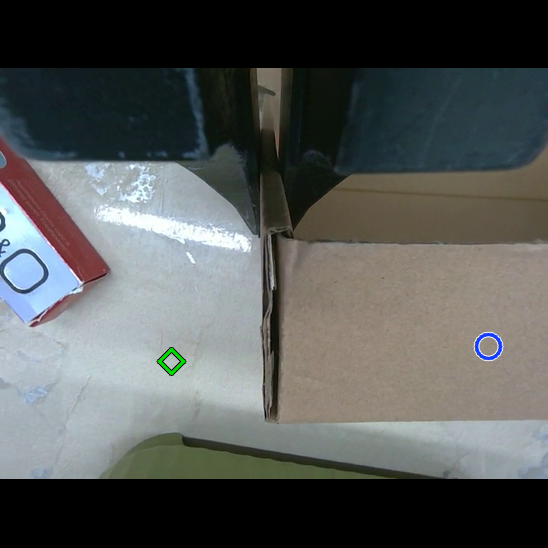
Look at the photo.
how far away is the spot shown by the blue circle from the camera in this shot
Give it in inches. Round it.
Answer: 3 inches or so.
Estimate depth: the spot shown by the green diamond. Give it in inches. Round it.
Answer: Approximately 10 inches.
